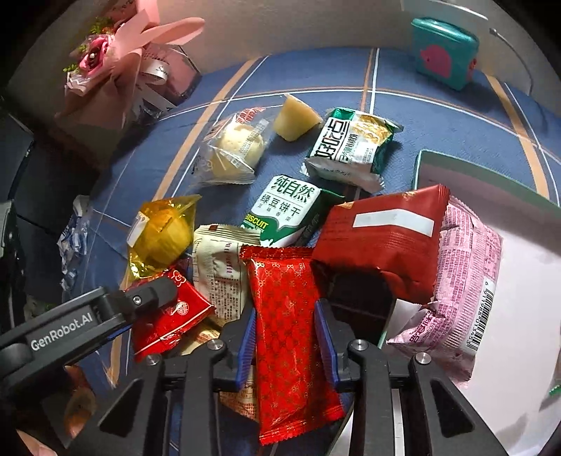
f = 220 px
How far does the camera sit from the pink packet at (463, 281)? Maybe 7.8 cm.
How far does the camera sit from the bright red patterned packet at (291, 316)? Maybe 11.0 cm.
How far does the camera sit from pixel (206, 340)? Maybe 13.0 cm.
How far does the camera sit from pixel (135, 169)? Maybe 30.2 cm.
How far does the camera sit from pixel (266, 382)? Maybe 8.9 cm.
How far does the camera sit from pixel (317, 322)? Maybe 10.4 cm.
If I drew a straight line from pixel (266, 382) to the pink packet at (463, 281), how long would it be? Just about 10.9 cm.
